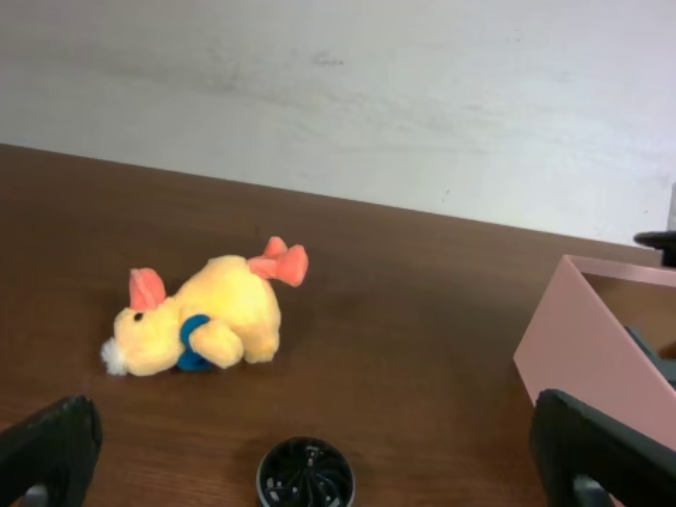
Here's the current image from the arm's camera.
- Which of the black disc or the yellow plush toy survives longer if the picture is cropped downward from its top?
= the black disc
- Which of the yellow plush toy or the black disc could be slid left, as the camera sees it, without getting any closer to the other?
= the yellow plush toy
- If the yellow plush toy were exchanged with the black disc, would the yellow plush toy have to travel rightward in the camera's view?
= yes
